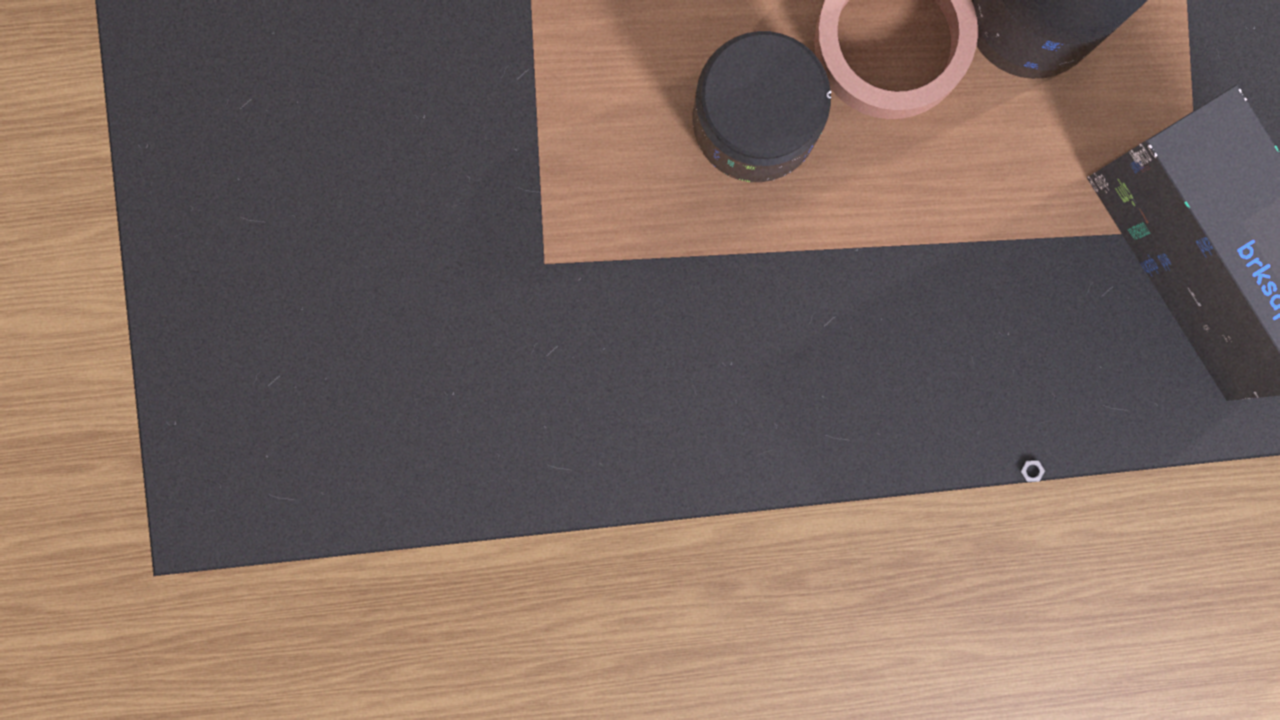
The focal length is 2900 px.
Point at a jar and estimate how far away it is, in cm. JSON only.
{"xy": [760, 106], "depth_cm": 172.1}
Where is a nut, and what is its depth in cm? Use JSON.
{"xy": [1039, 469], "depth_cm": 183.8}
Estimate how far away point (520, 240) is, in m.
1.849
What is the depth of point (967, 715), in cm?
272.9
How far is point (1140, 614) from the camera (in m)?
2.732
